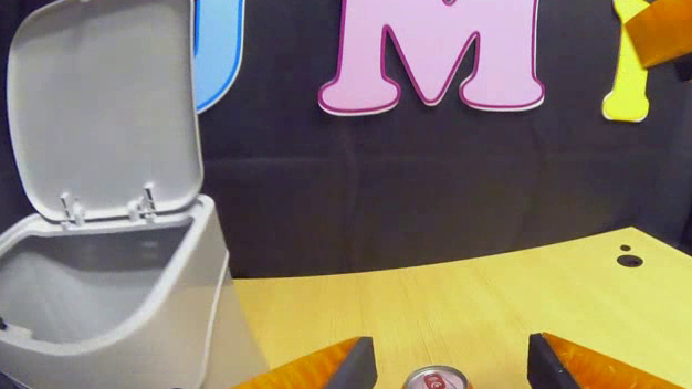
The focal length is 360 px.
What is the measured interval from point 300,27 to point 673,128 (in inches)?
31.65

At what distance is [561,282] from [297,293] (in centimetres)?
46.3

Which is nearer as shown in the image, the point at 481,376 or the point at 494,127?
the point at 481,376

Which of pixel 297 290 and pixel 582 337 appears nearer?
pixel 582 337

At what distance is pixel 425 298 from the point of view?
54.5 cm

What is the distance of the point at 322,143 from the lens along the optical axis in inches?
20.75

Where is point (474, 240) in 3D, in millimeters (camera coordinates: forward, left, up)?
(629, -239, -101)

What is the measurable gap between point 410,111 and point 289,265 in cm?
37.4

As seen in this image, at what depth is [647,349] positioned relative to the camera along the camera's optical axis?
306mm

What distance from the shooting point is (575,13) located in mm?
434

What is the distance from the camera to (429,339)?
449 millimetres

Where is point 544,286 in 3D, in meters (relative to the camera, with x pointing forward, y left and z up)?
(0.516, -0.327, -0.187)

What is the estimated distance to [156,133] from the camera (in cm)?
24.7

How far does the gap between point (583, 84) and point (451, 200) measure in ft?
1.119

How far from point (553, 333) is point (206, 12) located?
28.17 inches

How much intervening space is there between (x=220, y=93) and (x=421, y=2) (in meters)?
0.322

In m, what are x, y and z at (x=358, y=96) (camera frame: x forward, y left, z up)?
(0.492, -0.013, 0.158)

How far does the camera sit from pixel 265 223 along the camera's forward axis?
1.938 feet

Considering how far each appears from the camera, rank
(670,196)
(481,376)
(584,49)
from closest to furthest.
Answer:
(481,376), (584,49), (670,196)

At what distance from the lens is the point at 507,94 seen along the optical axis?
49.5 centimetres

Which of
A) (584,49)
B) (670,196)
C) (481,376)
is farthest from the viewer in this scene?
(670,196)

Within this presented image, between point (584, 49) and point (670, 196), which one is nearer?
point (584, 49)

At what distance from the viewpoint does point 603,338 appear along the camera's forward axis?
0.359 metres
